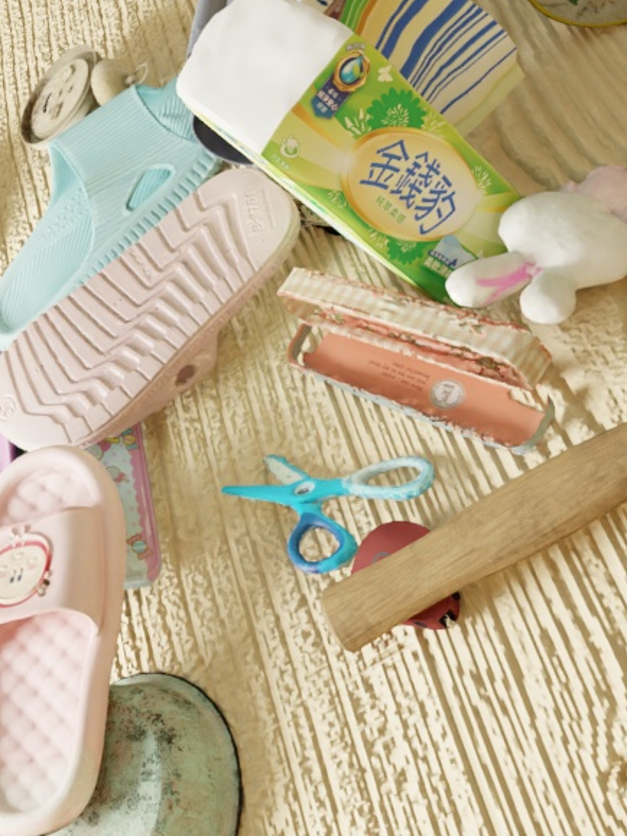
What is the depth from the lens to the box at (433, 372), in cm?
73.4
